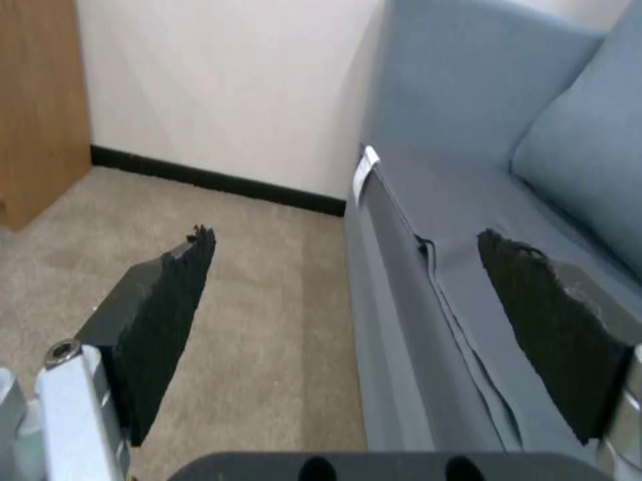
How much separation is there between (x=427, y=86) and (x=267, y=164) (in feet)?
1.725

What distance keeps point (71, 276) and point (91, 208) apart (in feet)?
0.769

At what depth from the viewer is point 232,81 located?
0.984m

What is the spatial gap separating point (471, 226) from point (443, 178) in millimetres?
172

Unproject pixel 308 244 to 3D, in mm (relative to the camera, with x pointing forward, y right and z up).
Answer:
(1013, -43, -8)

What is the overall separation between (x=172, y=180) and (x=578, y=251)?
42.78 inches

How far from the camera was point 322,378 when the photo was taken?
689 millimetres

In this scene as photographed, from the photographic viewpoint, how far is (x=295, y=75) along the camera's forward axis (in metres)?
0.984

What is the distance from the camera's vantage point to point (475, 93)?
2.797 ft

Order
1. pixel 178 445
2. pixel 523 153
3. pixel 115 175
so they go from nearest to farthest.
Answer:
pixel 178 445, pixel 523 153, pixel 115 175

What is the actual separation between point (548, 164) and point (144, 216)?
1.044m

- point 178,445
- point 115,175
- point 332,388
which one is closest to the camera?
point 178,445

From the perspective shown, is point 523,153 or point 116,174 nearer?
point 523,153

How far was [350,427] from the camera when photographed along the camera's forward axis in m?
0.625

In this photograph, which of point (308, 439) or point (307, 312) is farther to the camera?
point (307, 312)

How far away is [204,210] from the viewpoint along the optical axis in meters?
1.013

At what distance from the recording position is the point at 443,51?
828 mm

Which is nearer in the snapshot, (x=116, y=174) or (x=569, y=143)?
(x=569, y=143)

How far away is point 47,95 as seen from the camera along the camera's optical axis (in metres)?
0.822

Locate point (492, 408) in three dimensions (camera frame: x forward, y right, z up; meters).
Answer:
(0.290, 0.150, -0.112)

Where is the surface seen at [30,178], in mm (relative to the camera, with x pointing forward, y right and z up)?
(792, -708, 114)

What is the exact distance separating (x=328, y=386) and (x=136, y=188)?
2.481 feet

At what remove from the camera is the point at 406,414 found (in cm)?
40.5
